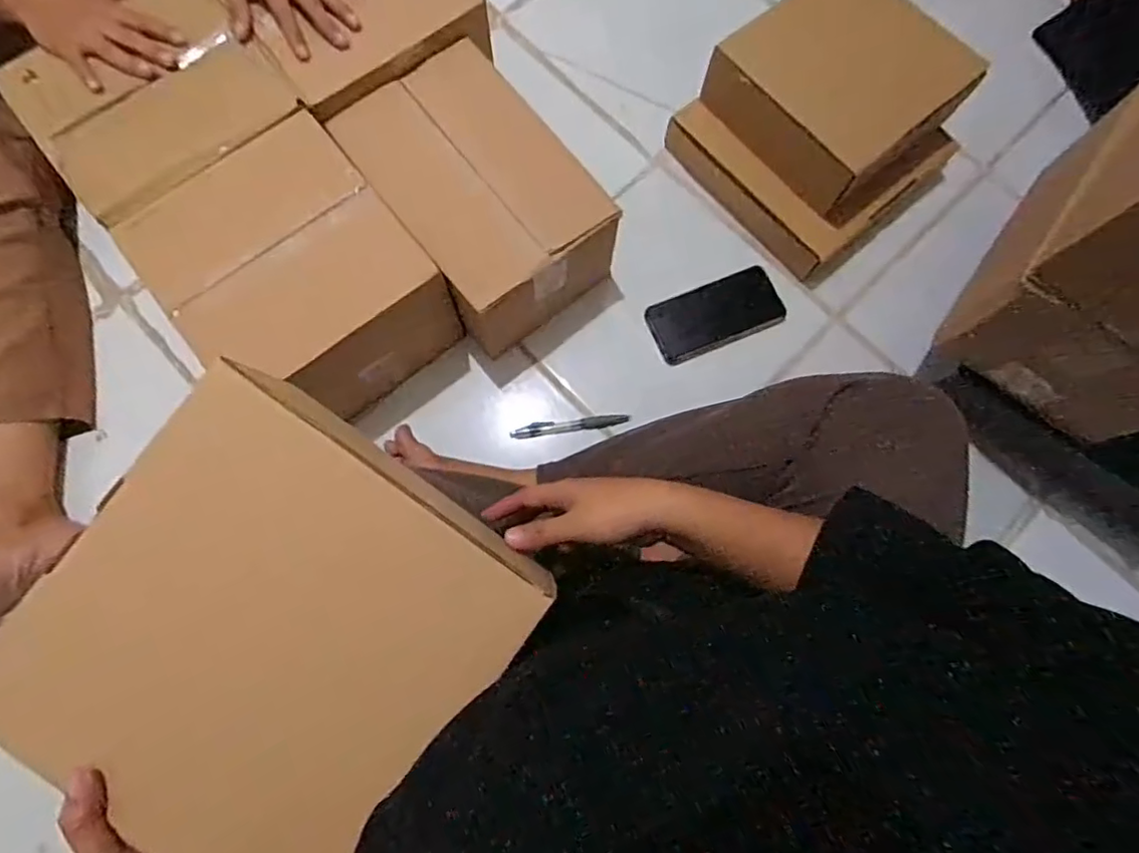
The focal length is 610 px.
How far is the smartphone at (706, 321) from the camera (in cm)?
74.8
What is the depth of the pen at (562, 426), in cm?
71.1
